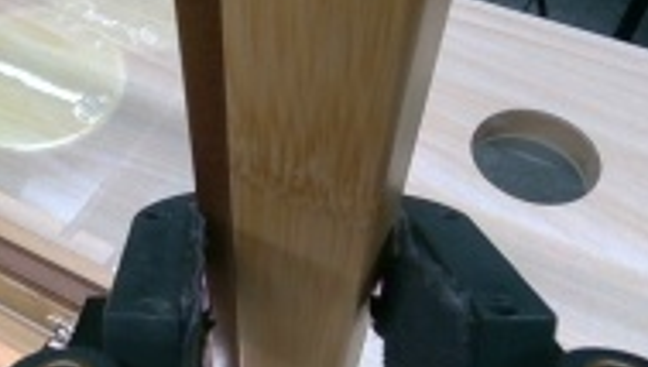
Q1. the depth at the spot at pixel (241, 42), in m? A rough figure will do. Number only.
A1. 0.07

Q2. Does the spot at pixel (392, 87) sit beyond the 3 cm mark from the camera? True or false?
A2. True

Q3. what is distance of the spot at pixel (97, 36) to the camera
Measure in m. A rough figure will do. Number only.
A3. 0.34

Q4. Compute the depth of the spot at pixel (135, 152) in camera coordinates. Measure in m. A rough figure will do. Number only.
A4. 0.29

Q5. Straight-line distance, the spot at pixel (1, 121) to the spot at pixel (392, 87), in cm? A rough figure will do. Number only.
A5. 27

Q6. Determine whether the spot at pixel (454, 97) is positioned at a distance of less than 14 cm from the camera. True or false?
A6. False

